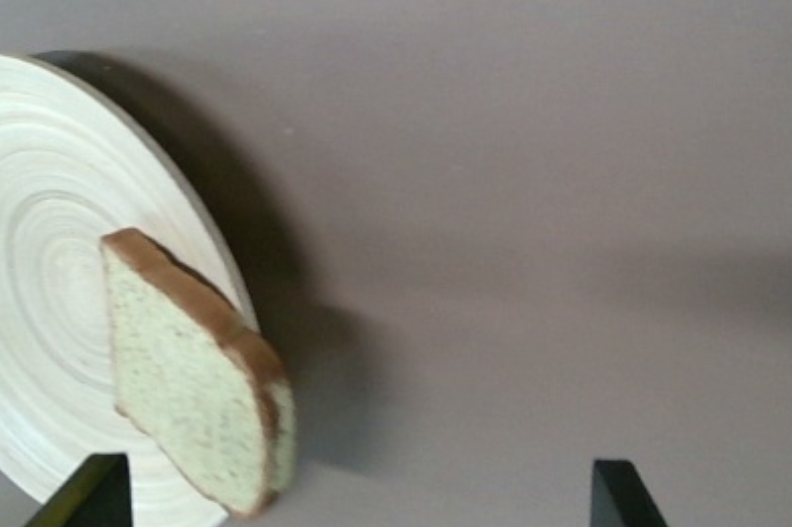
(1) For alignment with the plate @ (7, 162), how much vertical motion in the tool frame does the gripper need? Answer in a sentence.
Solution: To bring the jaws onto the plate vertically in the wrist view, the gripper should travel 4.4 centimetres up.
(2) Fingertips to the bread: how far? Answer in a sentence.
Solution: The bread sits 22.0 centimetres from the gripper's fingertips.
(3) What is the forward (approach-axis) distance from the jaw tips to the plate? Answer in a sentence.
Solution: For the fingertips to be even with the plate, the arm must advance 27.9 centimetres.
